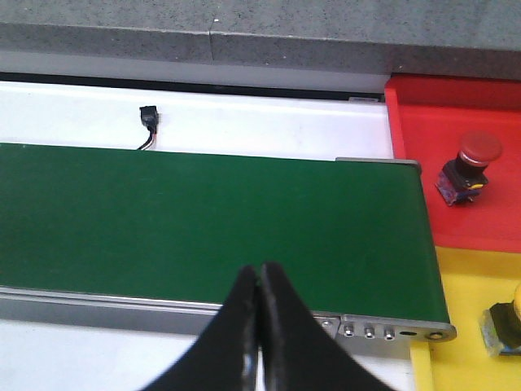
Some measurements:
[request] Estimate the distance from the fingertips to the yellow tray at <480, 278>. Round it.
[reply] 33 cm
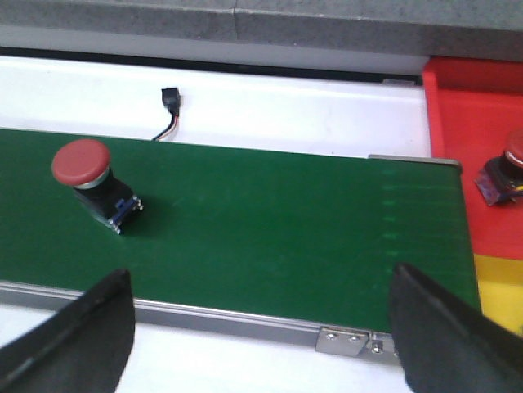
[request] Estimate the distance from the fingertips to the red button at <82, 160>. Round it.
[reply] 20 cm
